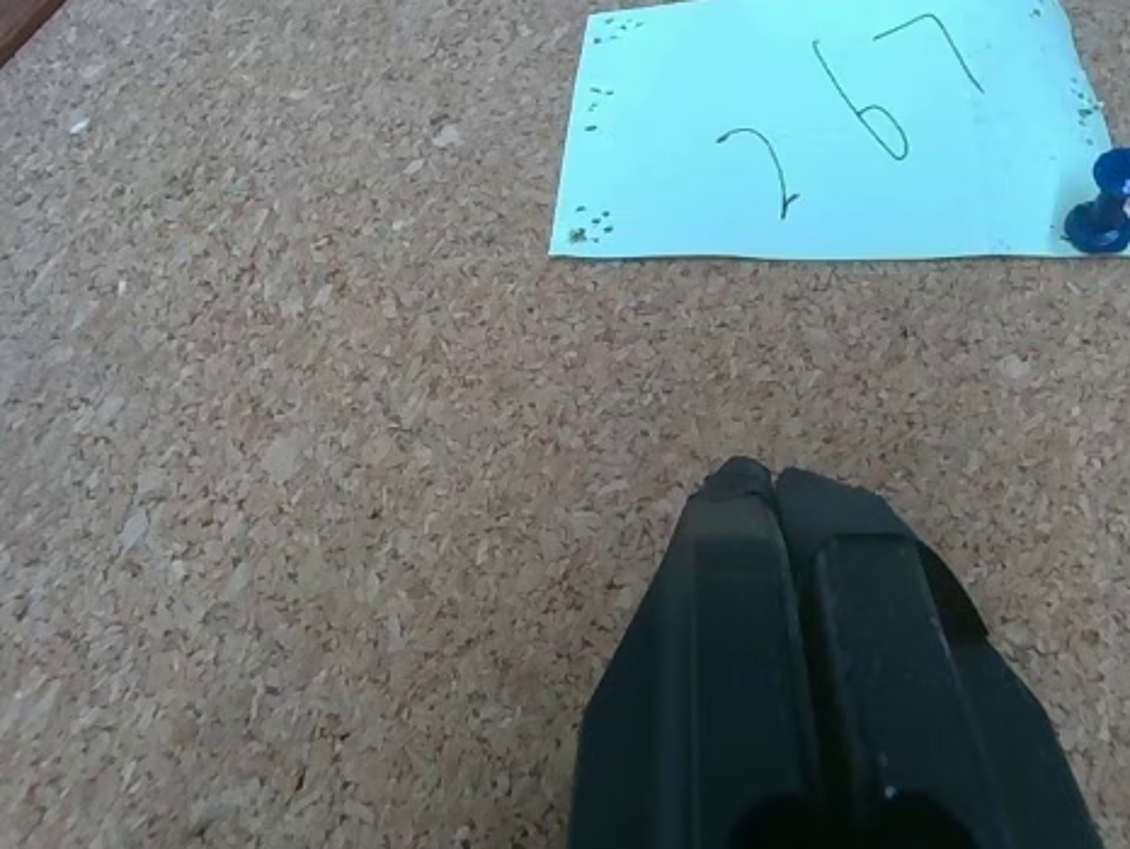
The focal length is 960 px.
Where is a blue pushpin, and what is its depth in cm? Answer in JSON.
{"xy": [1097, 224], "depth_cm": 12.0}
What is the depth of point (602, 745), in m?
0.062
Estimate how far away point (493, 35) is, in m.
0.150
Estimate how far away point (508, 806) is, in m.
0.094
